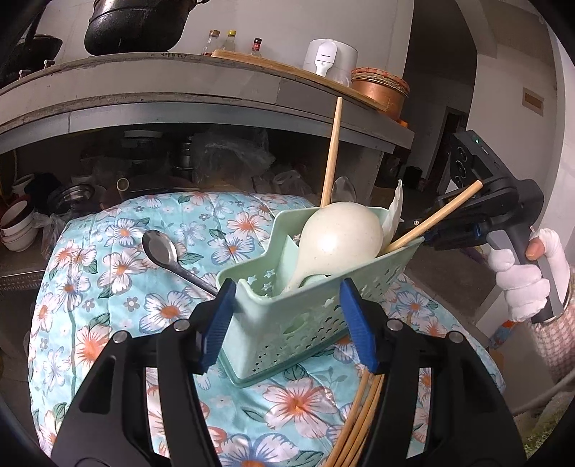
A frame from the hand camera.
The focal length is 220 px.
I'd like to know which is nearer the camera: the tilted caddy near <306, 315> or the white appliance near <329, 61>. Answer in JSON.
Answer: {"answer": "tilted caddy"}
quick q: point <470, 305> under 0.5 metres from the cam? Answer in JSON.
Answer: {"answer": false}
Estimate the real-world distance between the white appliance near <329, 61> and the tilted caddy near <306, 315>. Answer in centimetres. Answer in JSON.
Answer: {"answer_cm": 86.3}
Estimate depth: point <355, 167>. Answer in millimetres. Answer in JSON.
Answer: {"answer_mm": 673}
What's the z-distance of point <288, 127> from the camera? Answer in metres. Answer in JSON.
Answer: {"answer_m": 0.449}
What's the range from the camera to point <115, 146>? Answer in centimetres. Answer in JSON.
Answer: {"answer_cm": 51.6}
